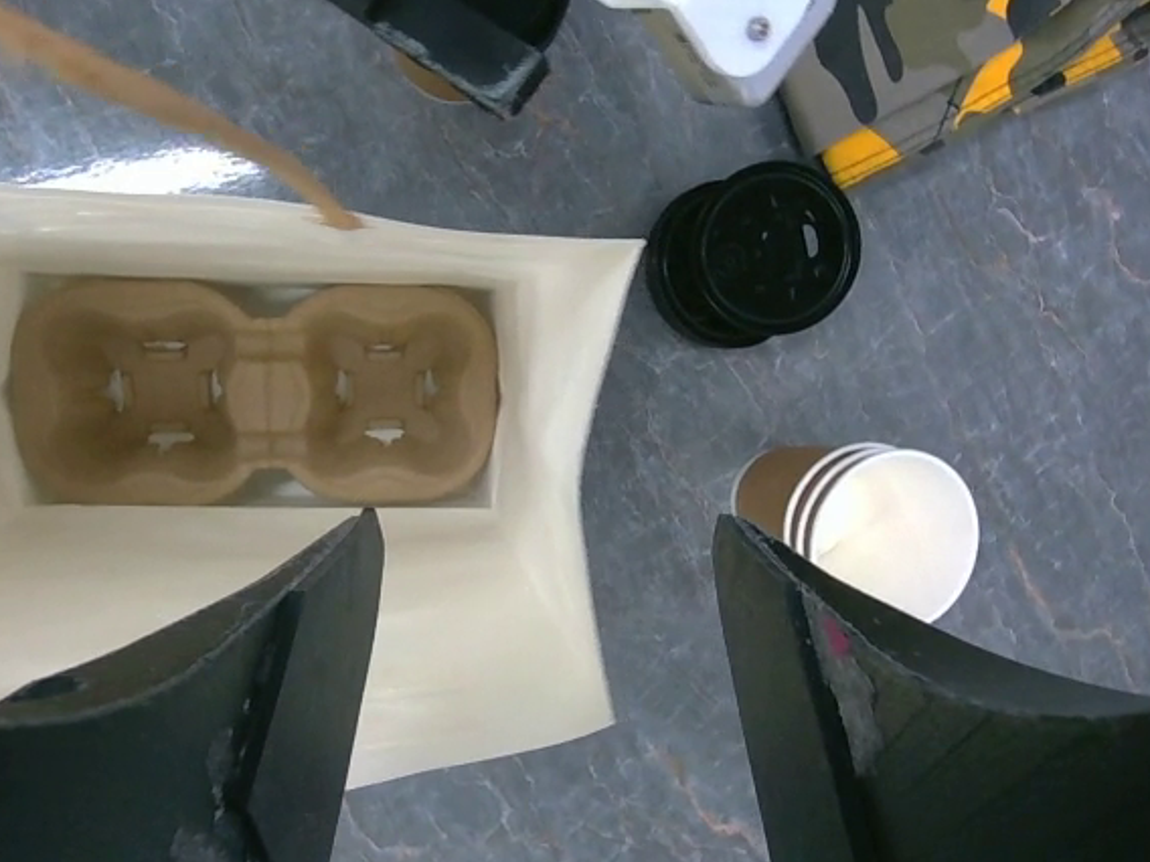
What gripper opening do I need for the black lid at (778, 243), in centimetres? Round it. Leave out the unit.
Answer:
9
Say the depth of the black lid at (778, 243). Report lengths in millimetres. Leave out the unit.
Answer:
429
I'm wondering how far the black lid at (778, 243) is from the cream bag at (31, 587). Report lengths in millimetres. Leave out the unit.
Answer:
380
